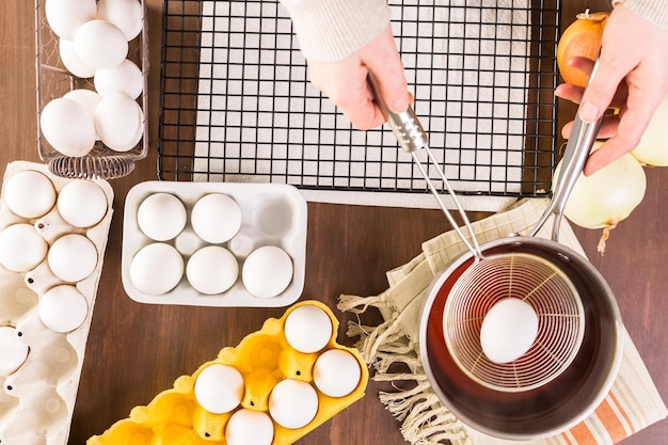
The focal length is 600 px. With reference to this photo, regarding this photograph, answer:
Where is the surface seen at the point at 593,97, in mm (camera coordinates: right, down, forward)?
(238, -115, 547)

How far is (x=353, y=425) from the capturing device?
77 centimetres

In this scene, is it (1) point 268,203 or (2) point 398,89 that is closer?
(2) point 398,89

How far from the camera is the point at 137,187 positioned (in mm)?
684

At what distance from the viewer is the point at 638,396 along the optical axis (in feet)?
2.46

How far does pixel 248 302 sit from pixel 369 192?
0.68 feet

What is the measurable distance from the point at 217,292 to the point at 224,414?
0.48ft

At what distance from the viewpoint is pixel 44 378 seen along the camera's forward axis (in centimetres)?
73

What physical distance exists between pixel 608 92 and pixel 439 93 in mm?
237

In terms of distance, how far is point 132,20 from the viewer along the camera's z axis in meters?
0.69

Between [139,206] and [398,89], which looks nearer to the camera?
[398,89]

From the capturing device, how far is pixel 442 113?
0.75m

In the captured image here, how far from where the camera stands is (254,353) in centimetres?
73

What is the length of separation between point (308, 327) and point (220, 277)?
115mm

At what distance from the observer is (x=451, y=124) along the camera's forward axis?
29.4 inches

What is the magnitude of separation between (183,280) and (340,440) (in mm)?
294

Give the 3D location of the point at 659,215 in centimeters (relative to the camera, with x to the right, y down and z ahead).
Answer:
(42, -1, 77)

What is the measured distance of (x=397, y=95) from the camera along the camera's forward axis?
527mm

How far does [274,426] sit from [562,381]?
332 mm

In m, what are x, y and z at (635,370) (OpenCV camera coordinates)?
(0.38, 0.19, 0.75)
